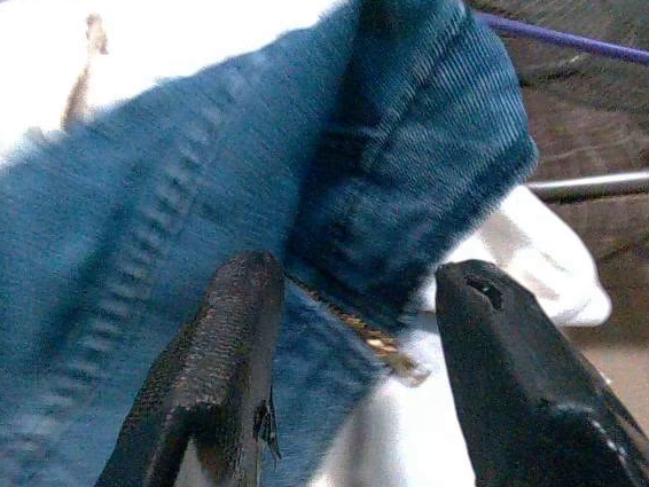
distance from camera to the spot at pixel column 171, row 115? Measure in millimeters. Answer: 120 mm
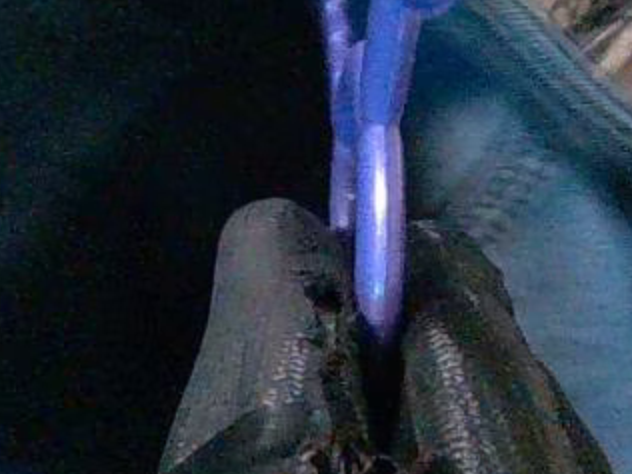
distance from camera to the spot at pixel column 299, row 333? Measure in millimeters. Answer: 67 mm
